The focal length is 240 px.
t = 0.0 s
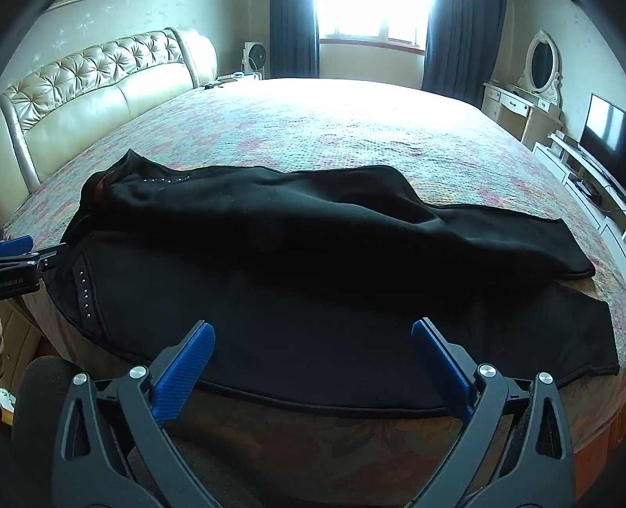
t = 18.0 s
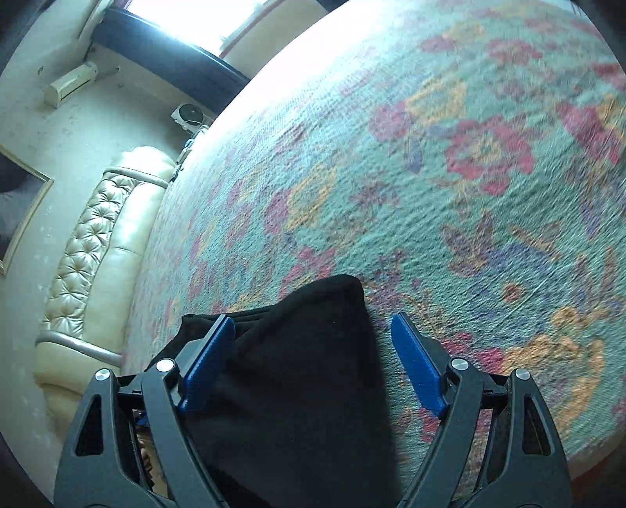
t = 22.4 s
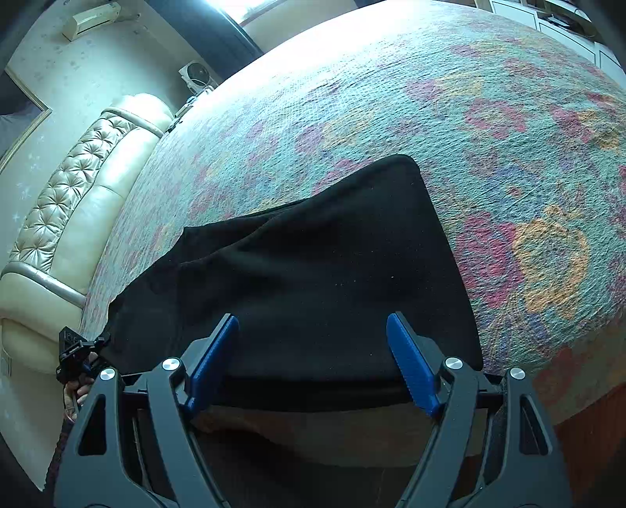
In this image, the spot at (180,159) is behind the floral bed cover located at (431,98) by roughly 42.2 centimetres.
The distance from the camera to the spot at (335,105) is 30.6 centimetres.
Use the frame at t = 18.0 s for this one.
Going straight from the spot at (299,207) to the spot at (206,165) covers 67.5 centimetres.
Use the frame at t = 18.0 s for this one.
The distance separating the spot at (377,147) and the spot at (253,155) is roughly 28.7 centimetres.
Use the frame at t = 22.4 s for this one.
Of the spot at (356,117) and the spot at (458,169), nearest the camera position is the spot at (458,169).
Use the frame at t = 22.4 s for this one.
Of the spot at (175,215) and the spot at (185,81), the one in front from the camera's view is the spot at (175,215).
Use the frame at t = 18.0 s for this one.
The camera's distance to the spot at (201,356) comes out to 7.9 centimetres.
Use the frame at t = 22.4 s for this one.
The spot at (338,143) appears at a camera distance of 26.1 centimetres.
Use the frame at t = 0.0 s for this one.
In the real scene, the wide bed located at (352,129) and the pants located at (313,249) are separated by 34.9 centimetres, point to point.
